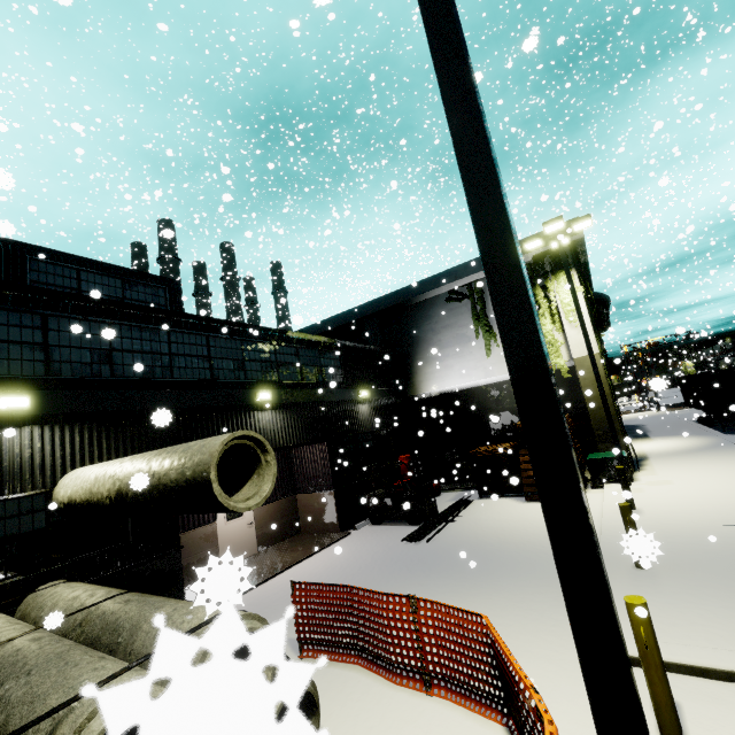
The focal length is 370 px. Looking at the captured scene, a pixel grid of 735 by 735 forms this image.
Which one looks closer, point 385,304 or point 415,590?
point 415,590

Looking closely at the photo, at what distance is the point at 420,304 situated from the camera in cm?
2034

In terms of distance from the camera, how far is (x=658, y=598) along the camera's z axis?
5906 millimetres

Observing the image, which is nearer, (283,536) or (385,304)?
(283,536)

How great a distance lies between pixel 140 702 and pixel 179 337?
458 inches

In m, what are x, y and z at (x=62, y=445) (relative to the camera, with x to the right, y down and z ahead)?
(-6.35, 1.61, 7.65)

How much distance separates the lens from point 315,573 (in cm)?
1020

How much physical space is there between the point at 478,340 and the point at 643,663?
51.0 feet

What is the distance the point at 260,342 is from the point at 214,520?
607 centimetres

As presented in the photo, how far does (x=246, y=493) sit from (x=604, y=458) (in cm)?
1364

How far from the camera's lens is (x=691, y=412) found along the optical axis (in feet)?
116

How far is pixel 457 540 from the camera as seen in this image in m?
10.8

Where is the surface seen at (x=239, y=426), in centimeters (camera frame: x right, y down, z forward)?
(-394, 182, 1130)

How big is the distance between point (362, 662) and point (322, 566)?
198 inches

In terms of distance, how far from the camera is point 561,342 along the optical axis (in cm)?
1641

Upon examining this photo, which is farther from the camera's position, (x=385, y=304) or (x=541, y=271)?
(x=385, y=304)

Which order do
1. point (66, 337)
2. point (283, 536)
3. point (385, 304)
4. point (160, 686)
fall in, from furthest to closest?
point (385, 304), point (283, 536), point (66, 337), point (160, 686)

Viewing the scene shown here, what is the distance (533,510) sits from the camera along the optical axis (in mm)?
12461

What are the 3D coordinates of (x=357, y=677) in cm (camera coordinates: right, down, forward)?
(-15, 466, 554)

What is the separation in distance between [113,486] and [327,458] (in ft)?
29.1

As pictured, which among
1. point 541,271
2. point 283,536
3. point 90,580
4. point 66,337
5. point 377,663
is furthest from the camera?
point 541,271

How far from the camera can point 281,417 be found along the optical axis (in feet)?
42.0

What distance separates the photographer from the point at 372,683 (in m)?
5.34
